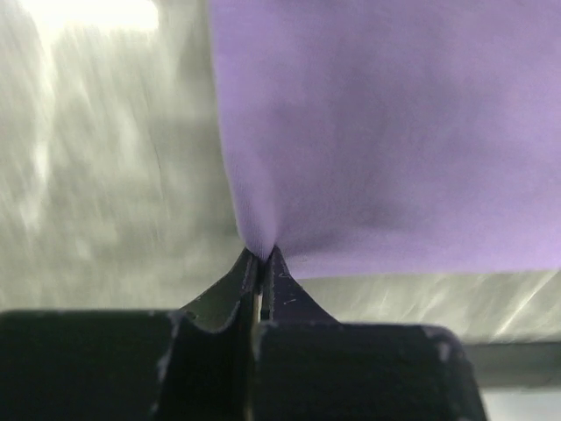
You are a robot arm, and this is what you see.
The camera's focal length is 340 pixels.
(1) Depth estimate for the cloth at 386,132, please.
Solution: 11.7 centimeters.
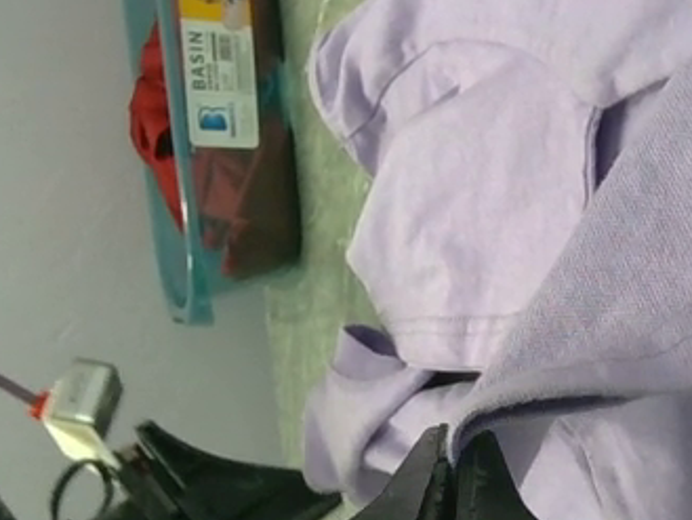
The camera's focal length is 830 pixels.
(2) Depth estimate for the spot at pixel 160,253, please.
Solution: 81.2 centimeters.
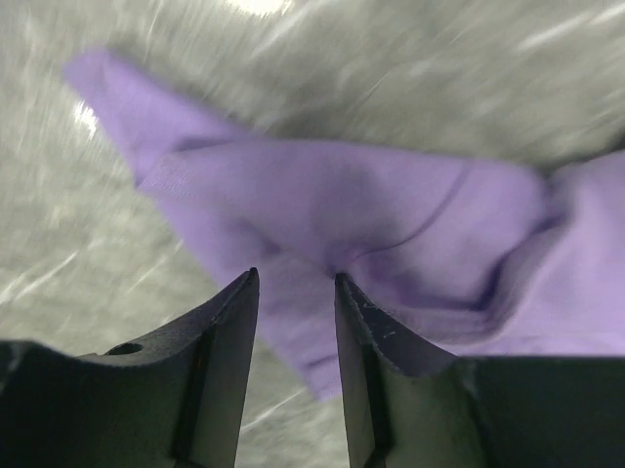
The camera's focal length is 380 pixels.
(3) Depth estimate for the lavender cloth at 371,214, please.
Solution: 15.1 centimeters.
